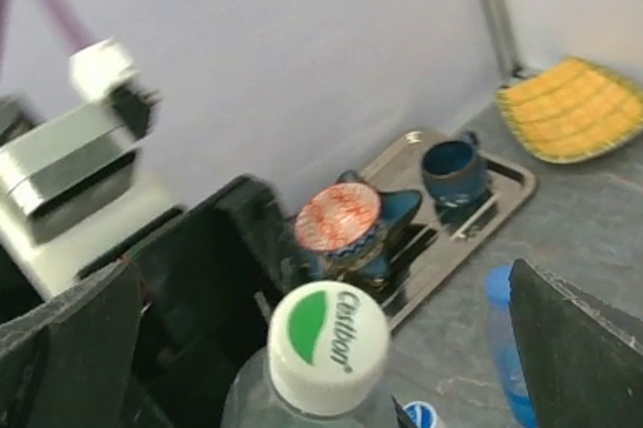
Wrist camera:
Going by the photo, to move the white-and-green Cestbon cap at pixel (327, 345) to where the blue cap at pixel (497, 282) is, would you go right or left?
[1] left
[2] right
2

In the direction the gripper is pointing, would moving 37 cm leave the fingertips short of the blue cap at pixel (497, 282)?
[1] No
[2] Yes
1

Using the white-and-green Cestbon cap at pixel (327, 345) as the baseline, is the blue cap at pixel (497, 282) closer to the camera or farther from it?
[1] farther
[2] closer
1

